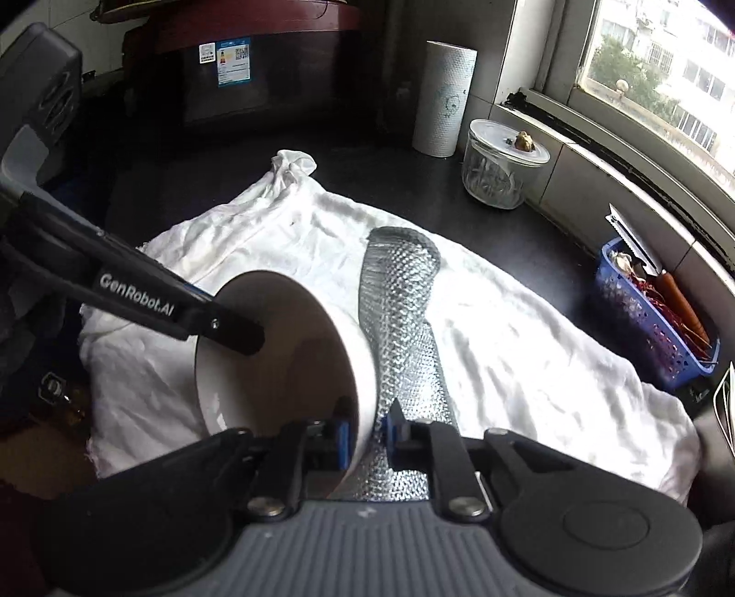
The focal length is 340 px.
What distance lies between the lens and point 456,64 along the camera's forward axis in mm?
344

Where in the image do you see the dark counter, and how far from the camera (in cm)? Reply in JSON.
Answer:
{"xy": [413, 188], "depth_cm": 38.7}

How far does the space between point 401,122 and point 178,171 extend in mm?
351

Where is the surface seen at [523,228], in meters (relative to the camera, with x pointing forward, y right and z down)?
(0.361, 0.182, -0.112)

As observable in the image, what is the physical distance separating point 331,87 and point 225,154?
193mm

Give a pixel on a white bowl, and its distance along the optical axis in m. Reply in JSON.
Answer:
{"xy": [294, 363], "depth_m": 0.149}

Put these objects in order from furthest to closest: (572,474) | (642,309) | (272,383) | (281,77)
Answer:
(281,77) > (642,309) > (272,383) > (572,474)

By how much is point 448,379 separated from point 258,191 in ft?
0.91

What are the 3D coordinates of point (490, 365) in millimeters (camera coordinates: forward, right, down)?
(234, 88, 30)

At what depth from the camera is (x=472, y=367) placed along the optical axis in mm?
233

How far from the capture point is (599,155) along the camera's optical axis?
323 mm

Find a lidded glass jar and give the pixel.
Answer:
[500,163]

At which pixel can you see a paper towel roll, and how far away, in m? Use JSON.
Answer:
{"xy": [443, 99], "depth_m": 0.388}

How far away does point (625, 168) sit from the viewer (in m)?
0.30

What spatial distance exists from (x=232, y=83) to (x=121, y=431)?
41.7 cm

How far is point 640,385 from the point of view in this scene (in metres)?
0.22

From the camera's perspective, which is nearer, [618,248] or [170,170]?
[618,248]

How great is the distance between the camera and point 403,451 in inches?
3.61

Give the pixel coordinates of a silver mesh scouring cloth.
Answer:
(399, 322)

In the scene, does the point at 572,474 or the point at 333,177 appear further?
the point at 333,177

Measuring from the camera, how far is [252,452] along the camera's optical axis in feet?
0.25

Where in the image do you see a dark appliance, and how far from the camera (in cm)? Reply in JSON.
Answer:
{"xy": [257, 69], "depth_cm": 34.1}

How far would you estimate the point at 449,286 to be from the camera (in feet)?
0.93
